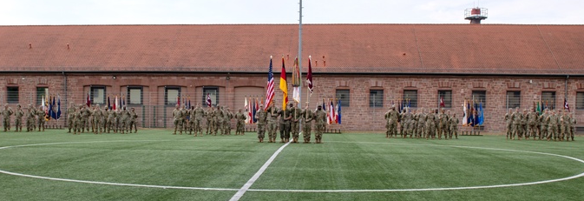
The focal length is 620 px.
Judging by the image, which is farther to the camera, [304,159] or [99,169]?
[304,159]

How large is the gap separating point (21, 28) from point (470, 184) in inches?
1786

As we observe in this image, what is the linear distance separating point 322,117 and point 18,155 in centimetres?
1187

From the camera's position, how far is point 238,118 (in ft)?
111

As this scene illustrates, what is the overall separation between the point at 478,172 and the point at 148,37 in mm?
36974

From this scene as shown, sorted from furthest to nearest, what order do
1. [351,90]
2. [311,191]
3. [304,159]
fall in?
[351,90] > [304,159] > [311,191]

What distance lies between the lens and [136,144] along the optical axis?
21.0 metres

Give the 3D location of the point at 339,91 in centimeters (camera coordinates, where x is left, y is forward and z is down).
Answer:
(-317, 4195, -58)

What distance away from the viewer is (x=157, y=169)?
12629 millimetres

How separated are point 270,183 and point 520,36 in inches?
1605

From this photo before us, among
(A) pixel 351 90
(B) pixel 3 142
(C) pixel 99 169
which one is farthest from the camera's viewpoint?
(A) pixel 351 90

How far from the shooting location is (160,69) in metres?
41.7

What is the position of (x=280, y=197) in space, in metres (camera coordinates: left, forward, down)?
(0.17, 9.19, 1.42)

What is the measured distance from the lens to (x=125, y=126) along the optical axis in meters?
33.3

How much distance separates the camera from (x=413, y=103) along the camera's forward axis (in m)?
42.0

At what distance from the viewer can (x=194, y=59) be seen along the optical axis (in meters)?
42.7

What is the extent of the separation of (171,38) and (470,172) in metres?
36.0

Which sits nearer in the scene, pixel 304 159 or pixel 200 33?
pixel 304 159

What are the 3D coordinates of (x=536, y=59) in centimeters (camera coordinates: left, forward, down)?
(-1652, 4336, -276)

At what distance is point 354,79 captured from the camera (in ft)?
137

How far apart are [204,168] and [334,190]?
3801 millimetres

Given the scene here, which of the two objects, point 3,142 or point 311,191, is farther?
point 3,142

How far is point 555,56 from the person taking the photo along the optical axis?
43739 mm
